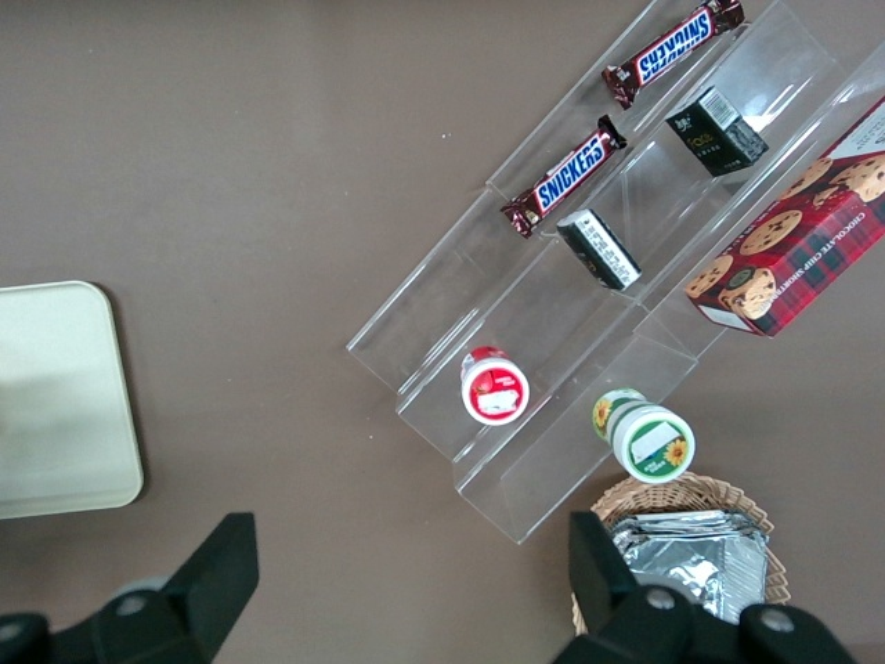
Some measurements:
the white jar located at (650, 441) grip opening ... 48 millimetres
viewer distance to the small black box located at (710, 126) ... 430 millimetres
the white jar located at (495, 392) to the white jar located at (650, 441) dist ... 108 millimetres
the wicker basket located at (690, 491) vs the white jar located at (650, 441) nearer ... the white jar
